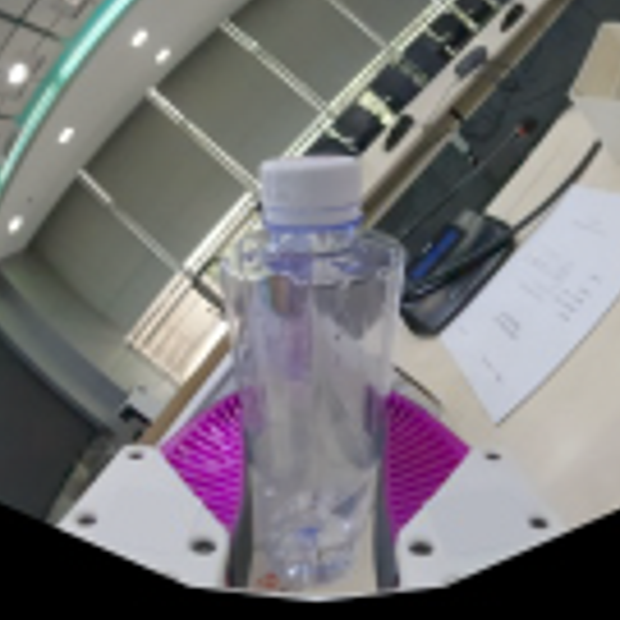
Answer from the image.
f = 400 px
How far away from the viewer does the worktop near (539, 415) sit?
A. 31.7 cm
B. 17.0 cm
A. 31.7 cm

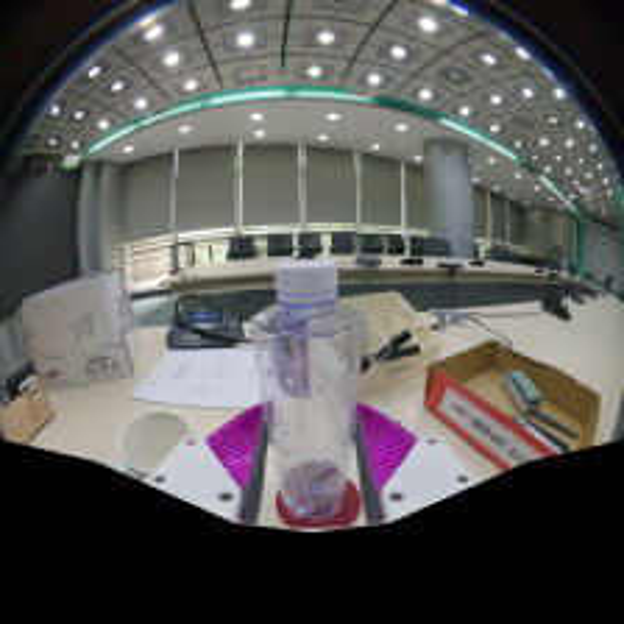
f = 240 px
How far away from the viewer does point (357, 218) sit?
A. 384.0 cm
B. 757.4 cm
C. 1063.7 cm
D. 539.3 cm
D. 539.3 cm

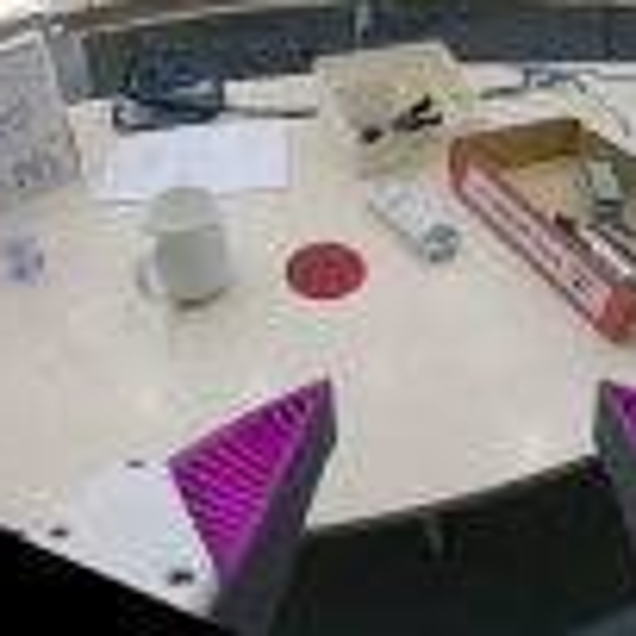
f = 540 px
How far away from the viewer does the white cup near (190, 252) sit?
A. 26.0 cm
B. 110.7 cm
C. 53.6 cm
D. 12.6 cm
C. 53.6 cm

